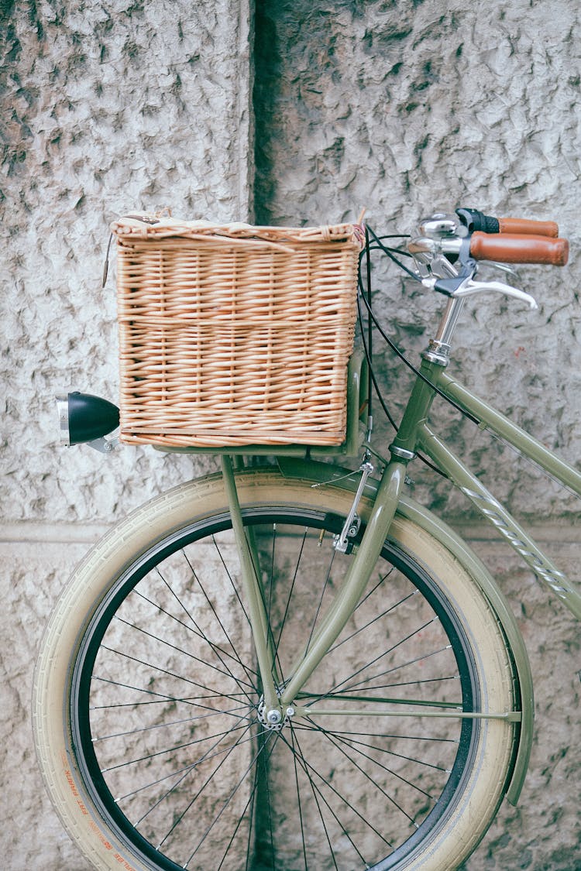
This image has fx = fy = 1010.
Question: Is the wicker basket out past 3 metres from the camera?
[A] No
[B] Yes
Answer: [A] No

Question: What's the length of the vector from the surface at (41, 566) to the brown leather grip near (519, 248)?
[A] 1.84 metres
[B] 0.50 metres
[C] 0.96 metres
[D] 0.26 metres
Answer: [C] 0.96 metres

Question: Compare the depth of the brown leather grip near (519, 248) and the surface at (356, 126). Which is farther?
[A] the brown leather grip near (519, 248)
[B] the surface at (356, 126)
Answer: [B] the surface at (356, 126)

